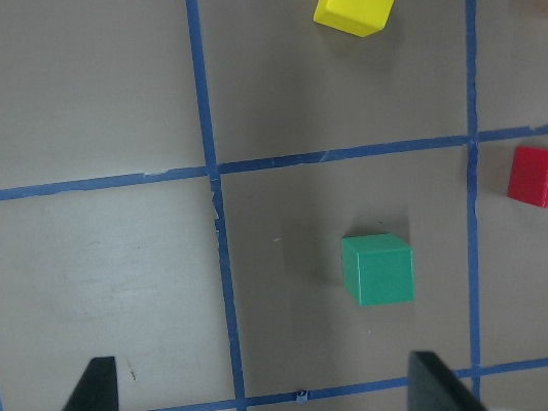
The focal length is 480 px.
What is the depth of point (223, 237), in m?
0.452
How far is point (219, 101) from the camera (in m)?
0.429
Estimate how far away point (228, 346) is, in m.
0.472
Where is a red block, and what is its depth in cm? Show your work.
Location: (528, 182)
Opposite edges: (527, 147), (527, 202)
Apparent size = 202 - 147 = 55 px
Real size ≈ 5.1 cm
Distance from the camera = focal length * real size / apparent size = 480 * 5.1 / 55 = 44.5 cm
